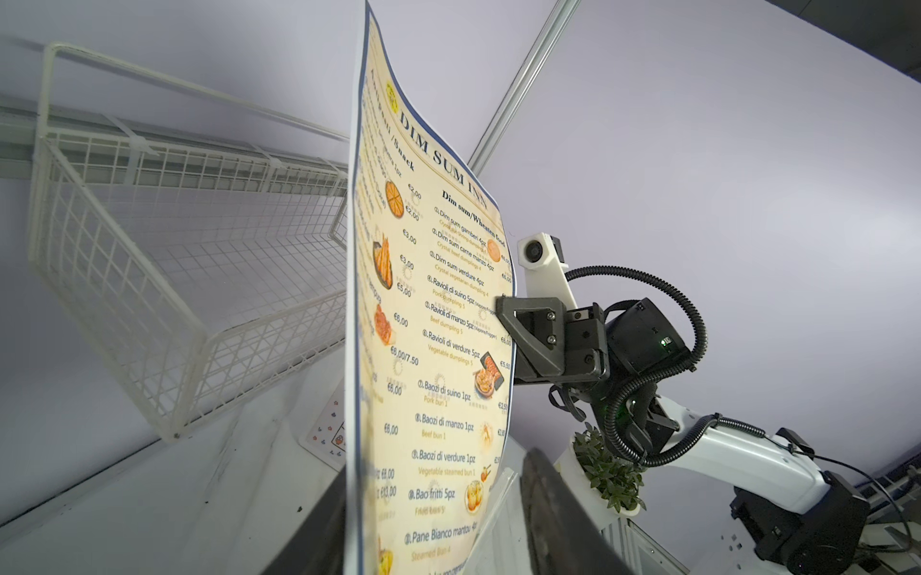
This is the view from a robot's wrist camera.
Looking at the image, how far left or right of the fingertips is the curled menu?
Answer: Close to 0.015 m left.
How far away does the curled menu sit from the point where this was shot?
Answer: 0.200 m, roughly.
